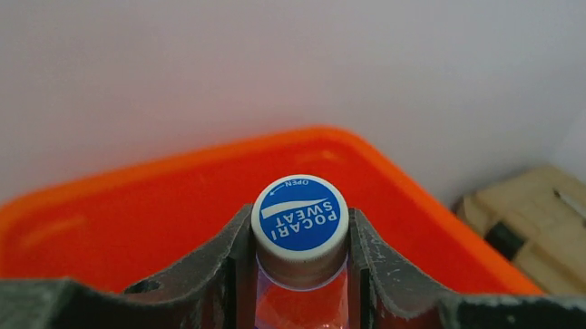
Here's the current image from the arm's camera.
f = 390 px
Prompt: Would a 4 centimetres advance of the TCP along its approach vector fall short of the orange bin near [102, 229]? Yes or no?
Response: Yes

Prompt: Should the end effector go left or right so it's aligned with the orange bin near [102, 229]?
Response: Left

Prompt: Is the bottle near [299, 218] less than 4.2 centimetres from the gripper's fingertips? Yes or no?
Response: Yes

